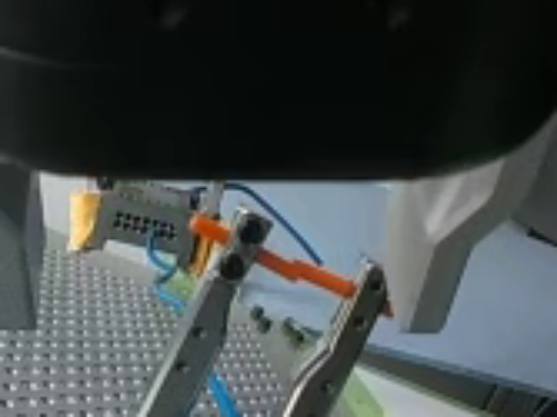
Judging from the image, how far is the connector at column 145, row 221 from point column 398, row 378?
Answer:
19.9 in
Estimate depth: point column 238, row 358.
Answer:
27.6 in
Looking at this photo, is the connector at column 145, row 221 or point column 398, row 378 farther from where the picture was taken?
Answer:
Point column 398, row 378
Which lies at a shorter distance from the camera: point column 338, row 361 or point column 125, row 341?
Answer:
Point column 338, row 361
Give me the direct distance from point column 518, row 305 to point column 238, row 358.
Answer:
20.0 in
